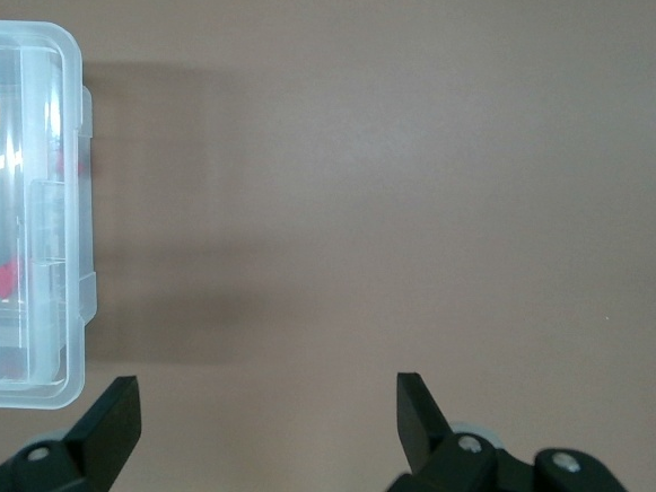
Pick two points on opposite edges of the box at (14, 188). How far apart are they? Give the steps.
Physical span ≈ 39.1 cm
Edge pixels: (14, 22), (14, 406)
Apparent span = 406 - 22 = 384 px
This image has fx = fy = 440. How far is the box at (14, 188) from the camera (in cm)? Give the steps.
Distance = focal length * physical span / apparent span = 440 * 39.1 / 384 = 44.8 cm
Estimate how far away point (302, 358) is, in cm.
62.7
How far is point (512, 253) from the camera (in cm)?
61.2
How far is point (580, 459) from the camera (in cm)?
9.4
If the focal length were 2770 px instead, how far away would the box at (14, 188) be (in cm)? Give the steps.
Distance = focal length * physical span / apparent span = 2770 * 39.1 / 384 = 282.0 cm
